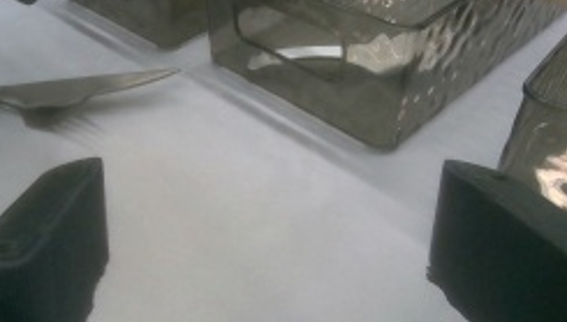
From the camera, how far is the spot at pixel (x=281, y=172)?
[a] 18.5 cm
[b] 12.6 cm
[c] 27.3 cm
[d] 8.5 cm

[c]

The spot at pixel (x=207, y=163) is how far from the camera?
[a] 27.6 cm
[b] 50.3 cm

[a]

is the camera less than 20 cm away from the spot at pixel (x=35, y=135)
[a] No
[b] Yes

[a]

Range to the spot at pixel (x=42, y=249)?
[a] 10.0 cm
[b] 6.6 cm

[b]

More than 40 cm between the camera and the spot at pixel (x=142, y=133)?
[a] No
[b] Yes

[a]

